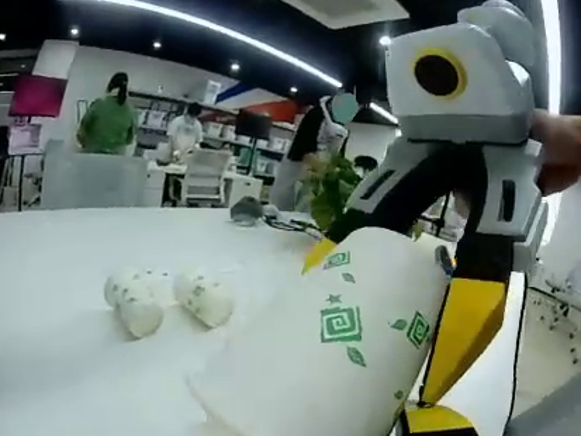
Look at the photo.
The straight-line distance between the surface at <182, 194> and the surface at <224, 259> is 240.8cm.
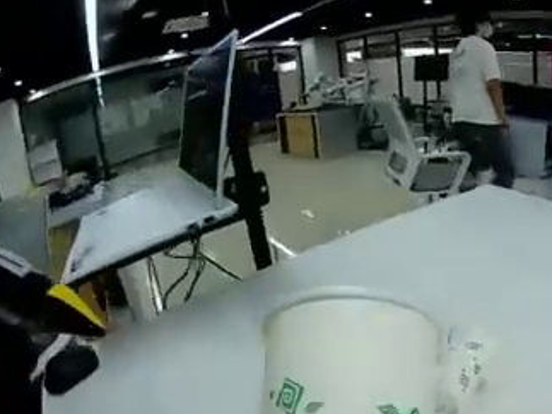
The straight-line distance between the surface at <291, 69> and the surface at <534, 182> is 442.9cm.
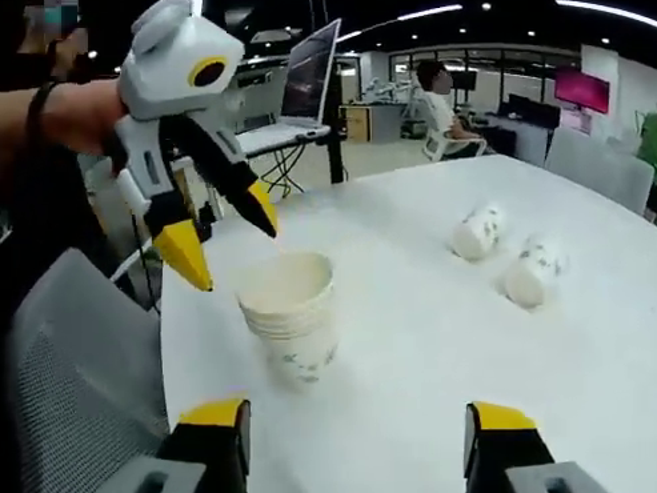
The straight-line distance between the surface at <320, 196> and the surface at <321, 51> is 33.8cm.
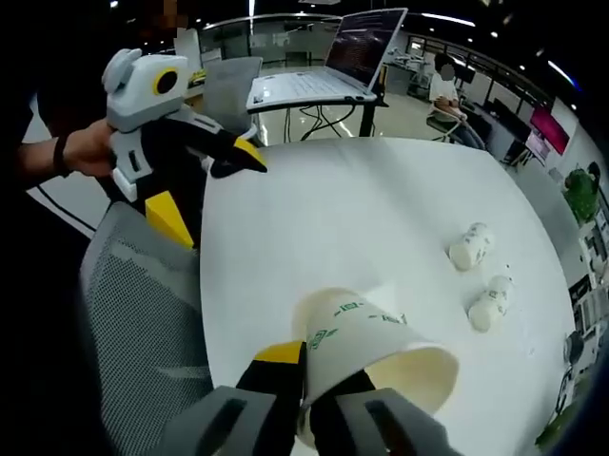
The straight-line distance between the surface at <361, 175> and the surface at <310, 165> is 11.2cm.
